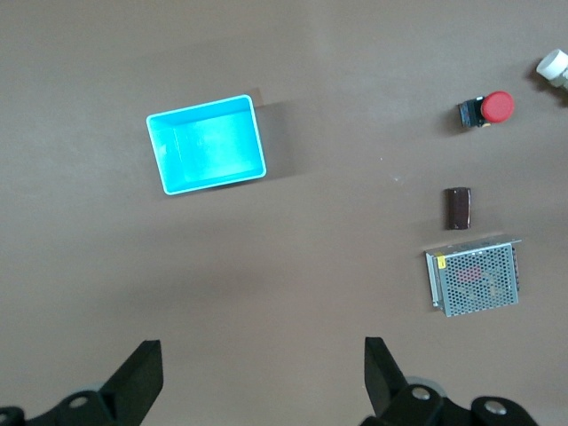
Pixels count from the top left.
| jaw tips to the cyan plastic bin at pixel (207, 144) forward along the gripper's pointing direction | 372 mm |
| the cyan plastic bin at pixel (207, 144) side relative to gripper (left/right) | left |
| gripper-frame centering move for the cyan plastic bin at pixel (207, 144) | left by 111 mm / up by 141 mm |
